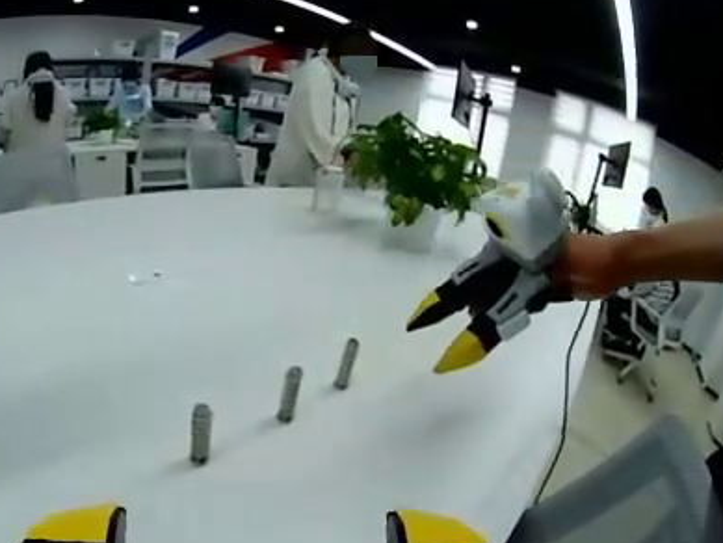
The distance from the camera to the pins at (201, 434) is 0.25 m.
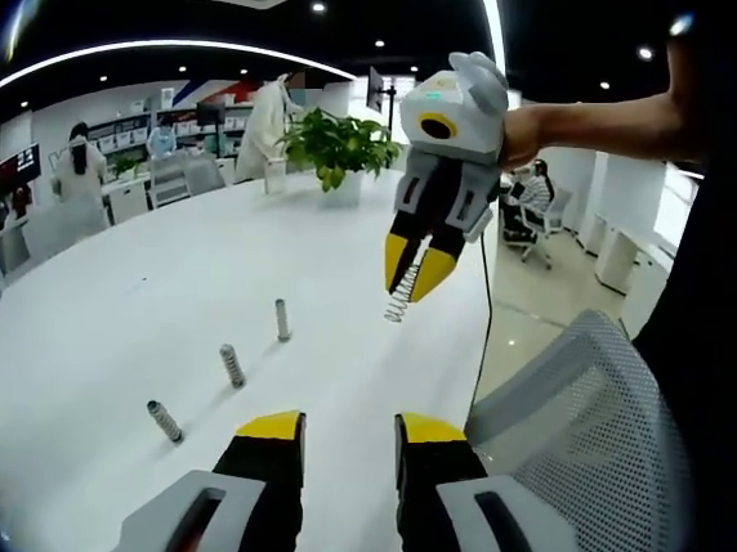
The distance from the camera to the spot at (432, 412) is 0.25 m.
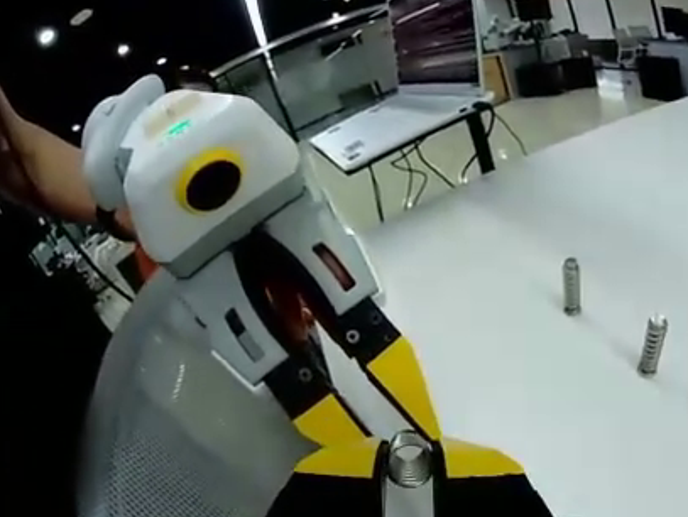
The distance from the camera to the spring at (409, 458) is 0.11 m.
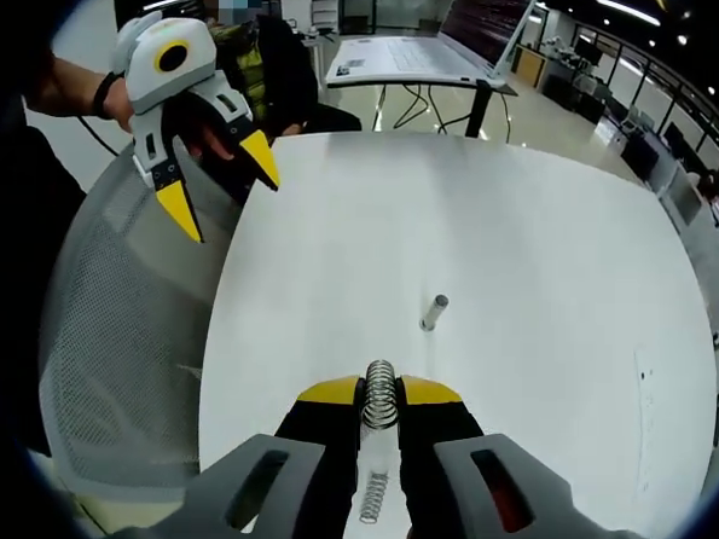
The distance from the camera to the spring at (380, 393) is 0.11 m.
